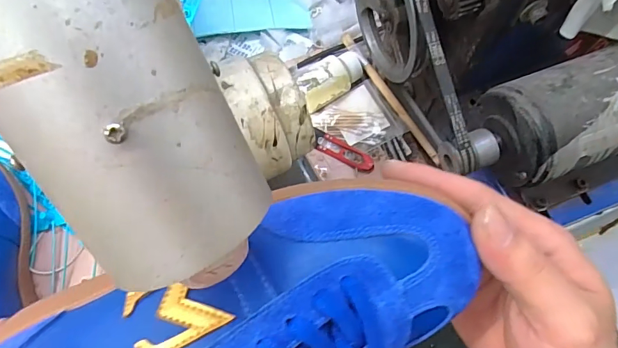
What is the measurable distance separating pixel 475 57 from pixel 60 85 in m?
0.360

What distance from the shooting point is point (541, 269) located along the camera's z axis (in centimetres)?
17.6

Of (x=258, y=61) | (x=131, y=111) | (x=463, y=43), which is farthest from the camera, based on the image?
(x=463, y=43)

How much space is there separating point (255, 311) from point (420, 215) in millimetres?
78

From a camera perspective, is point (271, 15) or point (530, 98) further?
point (271, 15)

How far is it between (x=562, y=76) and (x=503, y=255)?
0.225 m

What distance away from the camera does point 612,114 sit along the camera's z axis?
1.048 feet

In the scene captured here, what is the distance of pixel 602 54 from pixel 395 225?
29.7 centimetres

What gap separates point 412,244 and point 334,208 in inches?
1.38

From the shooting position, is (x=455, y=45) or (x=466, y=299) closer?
(x=466, y=299)

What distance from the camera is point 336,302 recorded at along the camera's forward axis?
16.3 cm

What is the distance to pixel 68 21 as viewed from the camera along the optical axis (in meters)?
0.089

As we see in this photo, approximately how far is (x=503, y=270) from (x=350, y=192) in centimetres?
7.2

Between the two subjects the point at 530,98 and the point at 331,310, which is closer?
the point at 331,310

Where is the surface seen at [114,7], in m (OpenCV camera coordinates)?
(-0.043, -0.037, 0.094)

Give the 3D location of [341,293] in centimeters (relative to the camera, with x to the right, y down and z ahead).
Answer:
(1.3, 4.7, 16.5)

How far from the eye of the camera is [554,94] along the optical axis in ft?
1.047

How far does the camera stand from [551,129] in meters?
0.313

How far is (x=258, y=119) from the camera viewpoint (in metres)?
0.300

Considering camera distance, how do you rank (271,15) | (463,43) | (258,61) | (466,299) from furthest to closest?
(271,15) > (463,43) > (258,61) > (466,299)

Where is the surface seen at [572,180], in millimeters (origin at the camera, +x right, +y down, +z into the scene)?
(241, 6, 384)

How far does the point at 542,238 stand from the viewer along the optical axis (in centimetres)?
19.2

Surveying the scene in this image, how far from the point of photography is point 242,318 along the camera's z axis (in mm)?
160
